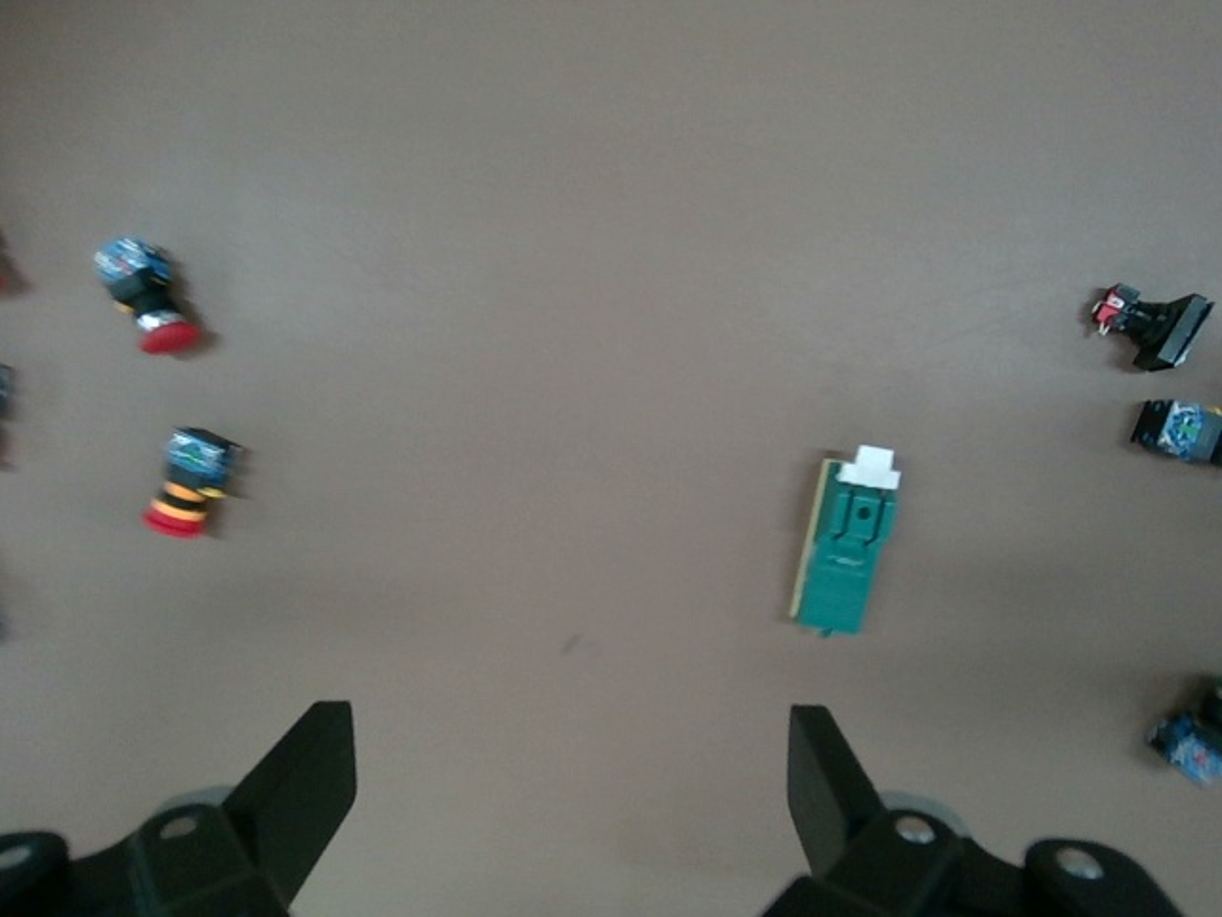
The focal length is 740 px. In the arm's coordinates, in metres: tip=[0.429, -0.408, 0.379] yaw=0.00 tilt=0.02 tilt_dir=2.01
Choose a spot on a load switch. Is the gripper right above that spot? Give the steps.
Load switch: pixel (850, 545)
Where the gripper would land: (608, 512)
Gap right in the image ≈ 0.168 m
Gap up in the image ≈ -0.022 m
Image right, in the arm's axes = (cos(yaw), sin(yaw)) = (cos(0.00), sin(0.00)) = (1.000, 0.000)
Image up, in the arm's axes = (-sin(yaw), cos(yaw)) = (0.000, 1.000)
Move = gap right × image right + gap up × image up = 0.168 × (1.000, 0.000) + (-0.022) × (0.000, 1.000) = (0.168, -0.022) m
Goal = tip + move = (0.429, -0.408) + (0.168, -0.022) = (0.597, -0.430) m
Length of the move = √(0.168² + (-0.022)²) = 0.169 m
Lined up (within 0.02 m)? 0.169 ≥ 0.02, so no
